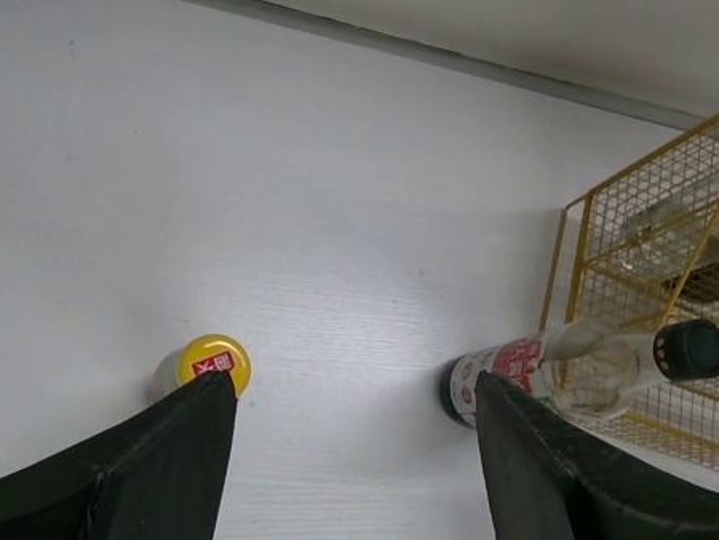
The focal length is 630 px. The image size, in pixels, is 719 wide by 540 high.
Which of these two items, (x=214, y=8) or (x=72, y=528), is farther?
(x=214, y=8)

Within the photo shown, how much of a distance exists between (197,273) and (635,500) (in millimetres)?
443

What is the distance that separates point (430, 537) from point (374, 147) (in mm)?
335

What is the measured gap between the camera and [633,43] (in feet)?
2.037

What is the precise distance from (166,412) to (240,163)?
16.74 inches

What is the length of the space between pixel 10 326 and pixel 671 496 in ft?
1.491

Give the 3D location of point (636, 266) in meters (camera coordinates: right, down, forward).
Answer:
(0.250, -0.004, 0.557)

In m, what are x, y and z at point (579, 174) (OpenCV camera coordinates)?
(0.223, -0.096, 0.636)

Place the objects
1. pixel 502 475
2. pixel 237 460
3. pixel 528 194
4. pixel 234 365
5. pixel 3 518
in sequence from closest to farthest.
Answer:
pixel 3 518 → pixel 502 475 → pixel 234 365 → pixel 237 460 → pixel 528 194

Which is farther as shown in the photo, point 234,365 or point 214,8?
point 214,8

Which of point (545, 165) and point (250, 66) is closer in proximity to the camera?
point (250, 66)

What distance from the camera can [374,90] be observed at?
58.2 cm

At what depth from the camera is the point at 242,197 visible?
1.677ft

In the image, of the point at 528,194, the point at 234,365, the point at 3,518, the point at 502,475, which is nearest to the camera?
the point at 3,518

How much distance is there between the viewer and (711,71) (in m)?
0.663

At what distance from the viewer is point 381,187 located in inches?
21.88

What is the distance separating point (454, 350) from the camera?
535mm

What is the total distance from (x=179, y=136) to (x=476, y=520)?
393 mm

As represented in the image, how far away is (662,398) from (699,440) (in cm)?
5.1

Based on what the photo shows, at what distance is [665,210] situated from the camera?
50.4 centimetres

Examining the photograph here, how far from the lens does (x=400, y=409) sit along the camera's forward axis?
1.656ft

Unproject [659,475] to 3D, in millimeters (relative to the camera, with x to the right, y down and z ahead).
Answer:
(41, 28, 81)

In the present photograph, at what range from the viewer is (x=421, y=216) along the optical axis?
561mm
